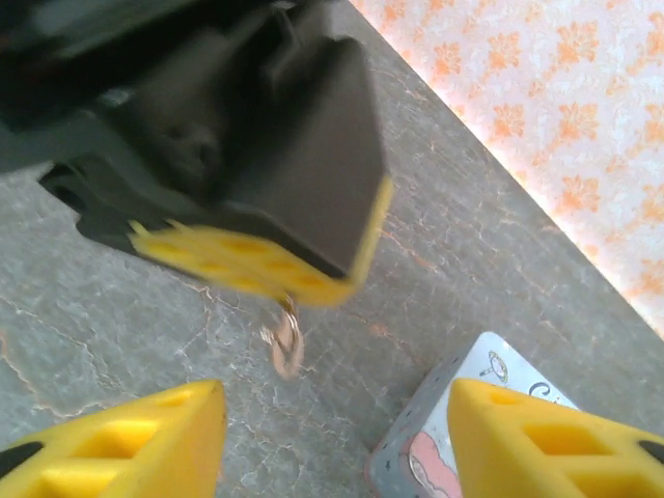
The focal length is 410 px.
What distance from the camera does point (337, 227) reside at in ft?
0.274

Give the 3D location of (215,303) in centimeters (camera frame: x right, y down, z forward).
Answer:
(-9.6, 4.6, 32.3)

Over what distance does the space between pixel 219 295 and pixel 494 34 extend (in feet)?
1.711

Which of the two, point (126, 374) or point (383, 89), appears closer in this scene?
point (126, 374)

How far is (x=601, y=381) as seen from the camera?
16.59 inches

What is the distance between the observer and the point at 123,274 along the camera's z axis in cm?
31.0

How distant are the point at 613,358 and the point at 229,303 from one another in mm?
420

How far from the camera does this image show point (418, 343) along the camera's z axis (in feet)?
1.208

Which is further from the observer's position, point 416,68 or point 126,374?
point 416,68

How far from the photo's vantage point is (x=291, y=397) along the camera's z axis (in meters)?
0.303

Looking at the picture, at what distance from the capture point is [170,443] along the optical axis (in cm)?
6.6

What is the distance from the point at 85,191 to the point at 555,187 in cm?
61.3

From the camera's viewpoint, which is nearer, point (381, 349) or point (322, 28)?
point (322, 28)

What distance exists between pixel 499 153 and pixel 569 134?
0.311 feet

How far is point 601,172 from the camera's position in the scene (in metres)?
0.519

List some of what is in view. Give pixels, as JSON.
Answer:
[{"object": "small metal ring", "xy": [286, 342]}]

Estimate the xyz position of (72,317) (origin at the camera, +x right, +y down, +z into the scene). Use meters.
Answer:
(-0.184, 0.051, 0.281)

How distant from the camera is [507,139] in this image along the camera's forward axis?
59.8 cm
